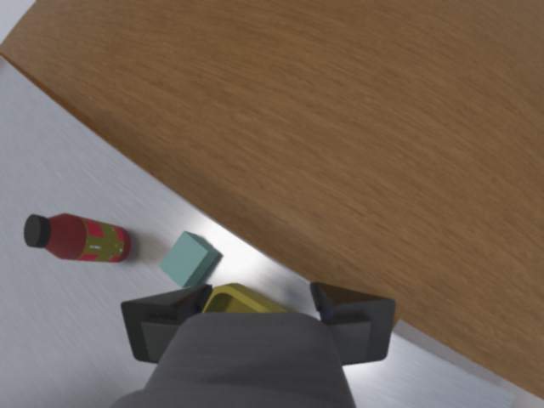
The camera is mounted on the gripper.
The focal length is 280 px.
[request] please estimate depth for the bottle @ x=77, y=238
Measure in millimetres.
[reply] 222 mm.
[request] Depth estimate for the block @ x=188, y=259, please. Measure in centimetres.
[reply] 26.5 cm.
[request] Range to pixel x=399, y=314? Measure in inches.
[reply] 37.4 in.
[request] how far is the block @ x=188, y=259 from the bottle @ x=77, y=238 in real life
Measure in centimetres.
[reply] 11.3 cm.
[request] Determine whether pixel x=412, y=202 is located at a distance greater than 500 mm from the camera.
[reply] Yes.
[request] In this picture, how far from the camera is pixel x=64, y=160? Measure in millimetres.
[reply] 359 mm.
